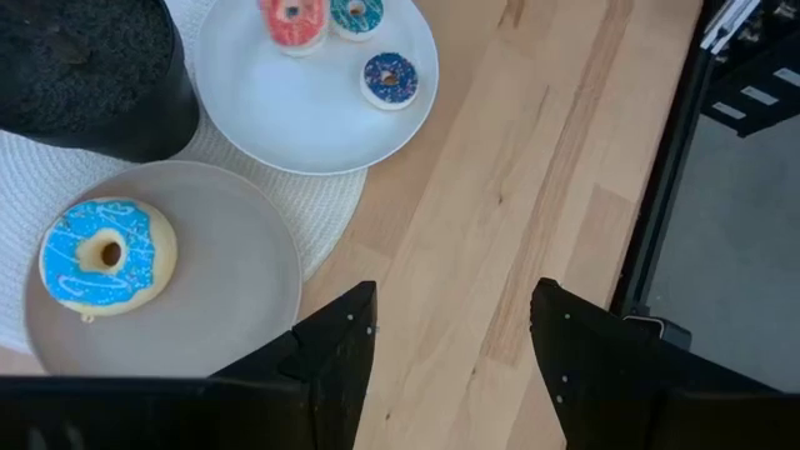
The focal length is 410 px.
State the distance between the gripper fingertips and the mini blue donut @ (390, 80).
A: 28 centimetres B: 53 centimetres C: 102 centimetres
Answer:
A
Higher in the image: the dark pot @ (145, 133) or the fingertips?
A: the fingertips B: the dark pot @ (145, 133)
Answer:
B
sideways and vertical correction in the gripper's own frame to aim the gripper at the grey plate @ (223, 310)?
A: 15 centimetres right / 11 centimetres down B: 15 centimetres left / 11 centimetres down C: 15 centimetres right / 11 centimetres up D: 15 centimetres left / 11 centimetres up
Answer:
B
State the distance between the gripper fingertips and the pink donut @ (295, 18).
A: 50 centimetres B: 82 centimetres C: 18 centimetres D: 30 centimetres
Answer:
D
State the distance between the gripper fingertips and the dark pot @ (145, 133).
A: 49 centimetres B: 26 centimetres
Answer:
B
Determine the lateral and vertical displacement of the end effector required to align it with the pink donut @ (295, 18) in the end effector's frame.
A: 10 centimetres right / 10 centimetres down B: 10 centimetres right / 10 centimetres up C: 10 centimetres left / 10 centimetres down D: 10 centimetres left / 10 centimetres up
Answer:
D
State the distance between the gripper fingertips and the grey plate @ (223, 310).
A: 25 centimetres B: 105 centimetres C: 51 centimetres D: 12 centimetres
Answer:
A
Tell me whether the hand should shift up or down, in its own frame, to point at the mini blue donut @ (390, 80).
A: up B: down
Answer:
A
